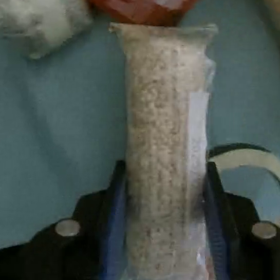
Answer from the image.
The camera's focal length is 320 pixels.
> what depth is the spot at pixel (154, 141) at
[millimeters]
109 millimeters
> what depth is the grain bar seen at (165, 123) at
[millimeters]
108 millimeters
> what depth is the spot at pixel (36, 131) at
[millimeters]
138 millimeters
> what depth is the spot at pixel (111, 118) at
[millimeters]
138 millimeters
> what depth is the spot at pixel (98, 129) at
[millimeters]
138 millimeters
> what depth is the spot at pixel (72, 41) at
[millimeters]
136 millimeters
